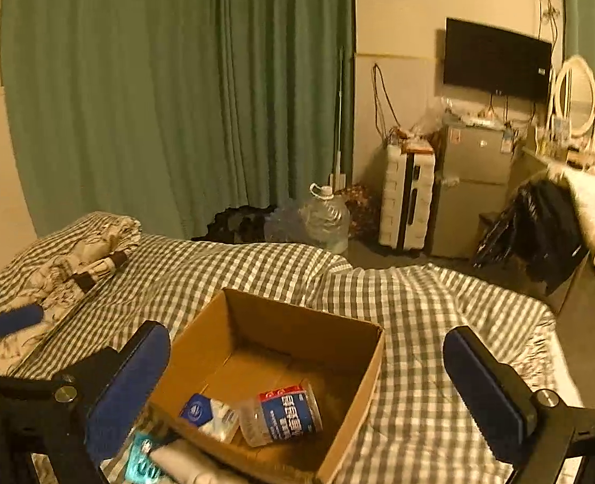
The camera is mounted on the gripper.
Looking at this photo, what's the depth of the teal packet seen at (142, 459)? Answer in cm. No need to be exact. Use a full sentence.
The teal packet seen at (142, 459) lies at roughly 29 cm from the camera.
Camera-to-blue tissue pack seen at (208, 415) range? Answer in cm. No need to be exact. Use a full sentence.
The blue tissue pack seen at (208, 415) lies at roughly 35 cm from the camera.
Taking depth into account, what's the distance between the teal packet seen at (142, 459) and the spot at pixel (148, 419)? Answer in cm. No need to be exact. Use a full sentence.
As the crow flies, the teal packet seen at (142, 459) to the spot at pixel (148, 419) is 7 cm.
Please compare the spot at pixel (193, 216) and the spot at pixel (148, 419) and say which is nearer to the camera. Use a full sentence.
Of the spot at pixel (193, 216) and the spot at pixel (148, 419), the lower depth value goes to the spot at pixel (148, 419).
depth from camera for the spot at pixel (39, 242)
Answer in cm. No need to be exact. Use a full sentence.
The range from the camera to the spot at pixel (39, 242) is 63 cm.
